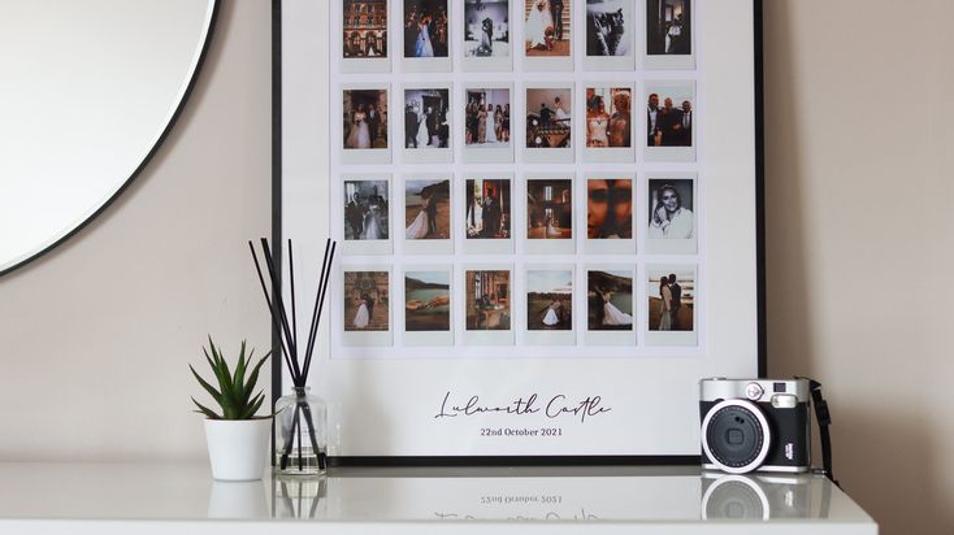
dist the polaroid style photo at x=671, y=305 to the glass diffuser bottle at x=300, y=434: 0.4 m.
measured depth of the glass diffuser bottle: 1.6 m.
the black reed stick at x=283, y=314 depth: 1.6 m.
sensor-to-reed diffuser distance: 1.6 m.
the polaroid style photo at x=671, y=305 distance from viewpoint: 1.7 m.
